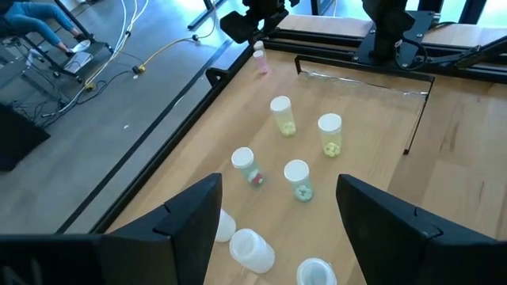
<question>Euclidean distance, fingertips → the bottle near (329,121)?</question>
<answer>20.6 centimetres</answer>
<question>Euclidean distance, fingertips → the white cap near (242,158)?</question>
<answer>19.6 centimetres</answer>
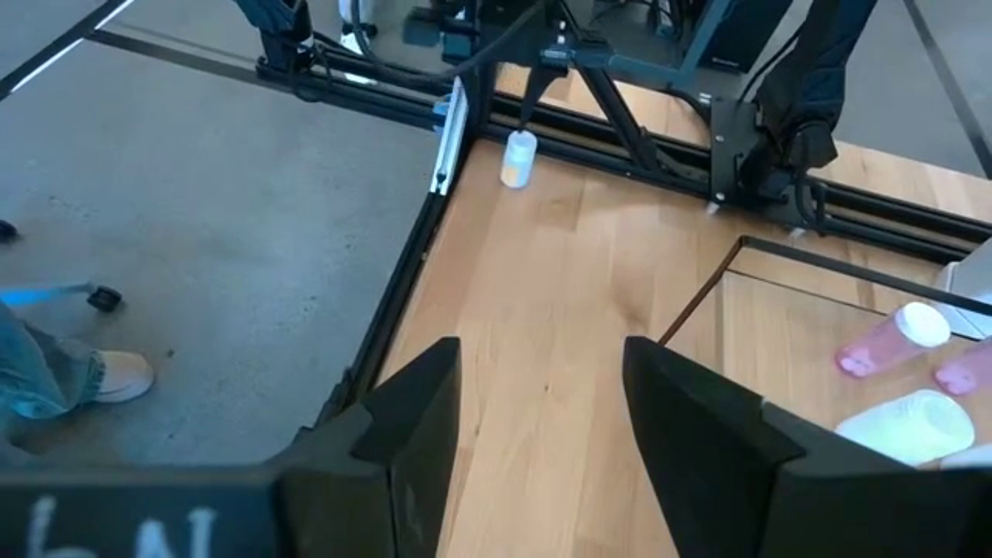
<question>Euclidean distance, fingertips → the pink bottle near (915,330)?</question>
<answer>29.3 centimetres</answer>
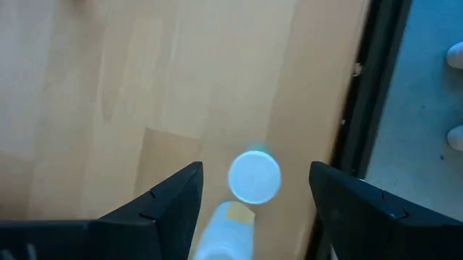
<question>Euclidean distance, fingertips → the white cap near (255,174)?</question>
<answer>0.6 centimetres</answer>
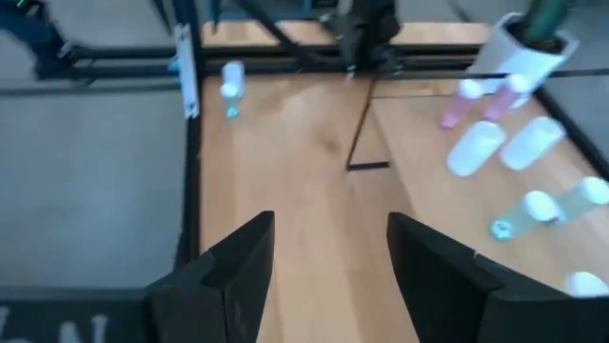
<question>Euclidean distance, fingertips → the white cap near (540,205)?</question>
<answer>25.3 centimetres</answer>
